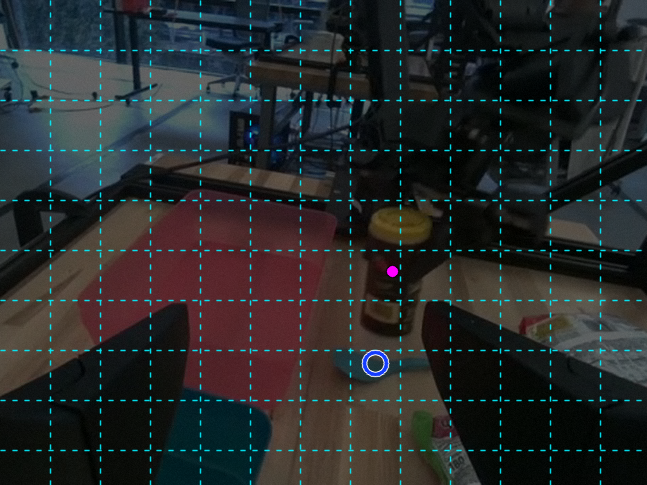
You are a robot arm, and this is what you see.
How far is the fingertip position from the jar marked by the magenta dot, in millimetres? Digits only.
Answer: 277
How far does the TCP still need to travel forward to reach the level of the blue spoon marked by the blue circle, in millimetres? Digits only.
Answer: 250
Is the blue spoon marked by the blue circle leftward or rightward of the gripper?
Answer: right
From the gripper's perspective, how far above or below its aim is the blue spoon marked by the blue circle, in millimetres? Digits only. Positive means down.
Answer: 186
